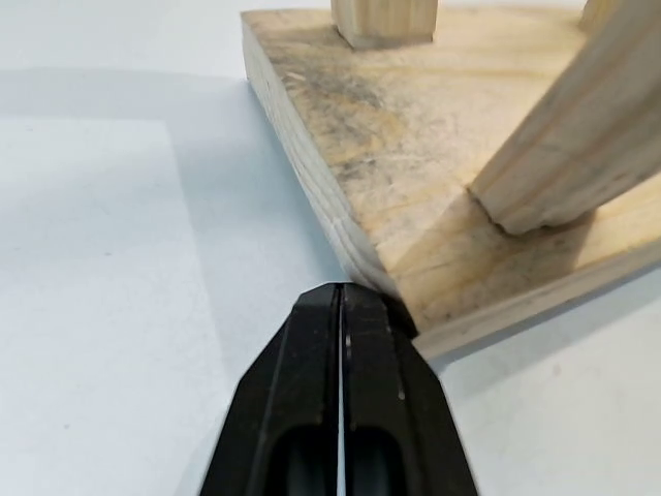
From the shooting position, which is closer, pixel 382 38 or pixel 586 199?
pixel 586 199

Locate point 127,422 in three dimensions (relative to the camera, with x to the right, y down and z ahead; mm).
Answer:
(-58, 43, 87)

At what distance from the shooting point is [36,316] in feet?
0.318

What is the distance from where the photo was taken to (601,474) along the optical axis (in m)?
0.096

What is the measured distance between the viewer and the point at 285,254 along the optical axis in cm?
12.0

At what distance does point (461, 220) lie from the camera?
8.5cm

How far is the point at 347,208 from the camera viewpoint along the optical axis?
8.5 cm

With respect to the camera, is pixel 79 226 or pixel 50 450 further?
pixel 79 226

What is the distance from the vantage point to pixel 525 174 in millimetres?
74

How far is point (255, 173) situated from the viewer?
0.141 metres

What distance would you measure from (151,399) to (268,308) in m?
0.042

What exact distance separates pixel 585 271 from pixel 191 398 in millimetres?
115

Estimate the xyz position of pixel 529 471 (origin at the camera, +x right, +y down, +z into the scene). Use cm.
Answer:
(5.8, 6.1, 9.4)

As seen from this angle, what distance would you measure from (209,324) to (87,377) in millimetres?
35

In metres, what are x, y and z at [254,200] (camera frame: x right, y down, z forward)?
(-0.035, -0.029, 0.132)

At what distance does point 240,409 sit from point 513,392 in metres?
0.091

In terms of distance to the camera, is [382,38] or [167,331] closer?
[167,331]

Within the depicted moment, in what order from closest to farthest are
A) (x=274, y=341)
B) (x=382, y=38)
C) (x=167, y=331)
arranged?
(x=274, y=341), (x=167, y=331), (x=382, y=38)

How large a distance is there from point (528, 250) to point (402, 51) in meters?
0.108

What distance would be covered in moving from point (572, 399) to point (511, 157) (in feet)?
0.287

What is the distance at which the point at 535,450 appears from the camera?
9.7 cm

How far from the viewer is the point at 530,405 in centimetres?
10.4

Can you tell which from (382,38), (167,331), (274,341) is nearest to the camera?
(274,341)
